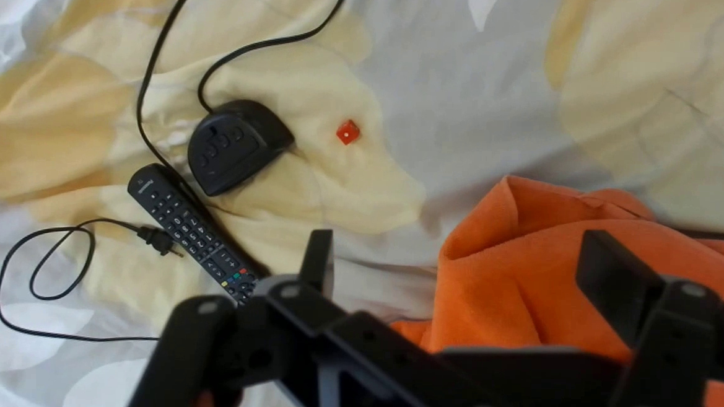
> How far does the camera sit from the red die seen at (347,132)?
0.411 m.
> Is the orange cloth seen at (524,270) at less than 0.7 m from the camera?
Yes.
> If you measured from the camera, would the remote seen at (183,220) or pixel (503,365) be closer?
Pixel (503,365).
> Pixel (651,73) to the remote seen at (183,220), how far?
0.435 m.
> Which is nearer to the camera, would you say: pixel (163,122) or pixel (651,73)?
Pixel (651,73).
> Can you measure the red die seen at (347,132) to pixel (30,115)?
0.329 m.
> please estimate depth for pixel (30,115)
0.465 m.
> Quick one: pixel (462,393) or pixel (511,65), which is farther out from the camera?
Pixel (511,65).
